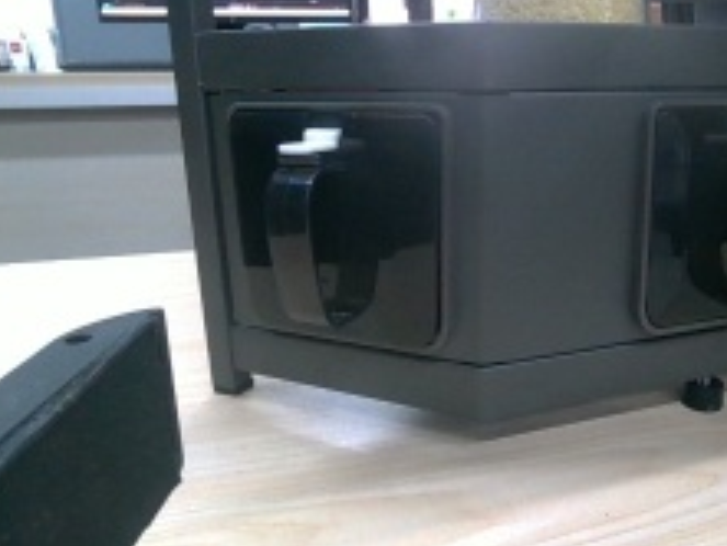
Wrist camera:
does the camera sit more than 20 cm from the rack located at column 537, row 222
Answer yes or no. Yes
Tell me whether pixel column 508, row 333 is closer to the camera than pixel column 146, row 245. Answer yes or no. Yes
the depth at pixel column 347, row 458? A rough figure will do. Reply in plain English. 29 cm, roughly.
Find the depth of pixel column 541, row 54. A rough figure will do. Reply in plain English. About 25 cm.
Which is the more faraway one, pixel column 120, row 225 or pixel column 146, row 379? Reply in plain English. That would be pixel column 120, row 225.
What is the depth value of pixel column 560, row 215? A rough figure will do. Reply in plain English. Around 27 cm.
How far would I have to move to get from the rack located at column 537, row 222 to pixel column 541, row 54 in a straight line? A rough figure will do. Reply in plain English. I get 6 cm.
